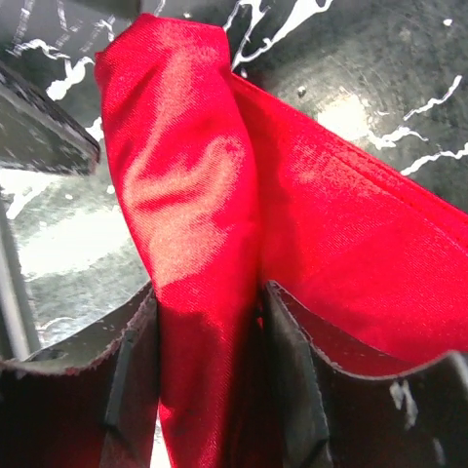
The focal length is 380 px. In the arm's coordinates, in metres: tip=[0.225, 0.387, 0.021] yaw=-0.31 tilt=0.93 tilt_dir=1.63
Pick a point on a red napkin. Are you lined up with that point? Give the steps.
Red napkin: at (241, 195)
Going straight down, the gripper lands at: (230, 283)
Offset right in the image ~ 0.019 m
Offset up in the image ~ 0.033 m
Image right, in the arm's axes = (cos(yaw), sin(yaw)) = (cos(-0.31), sin(-0.31)) = (0.952, -0.305)
Image up, in the arm's axes = (-sin(yaw), cos(yaw)) = (0.305, 0.952)
Move = offset right * image right + offset up * image up = 0.019 * (0.952, -0.305) + 0.033 * (0.305, 0.952) = (0.028, 0.026) m
New position = tip + move = (0.225, 0.387) + (0.028, 0.026) = (0.253, 0.413) m
Distance to move = sqrt(0.028**2 + 0.026**2) = 0.038 m
Lined up (within 0.02 m)? 0.038 >= 0.02, so no
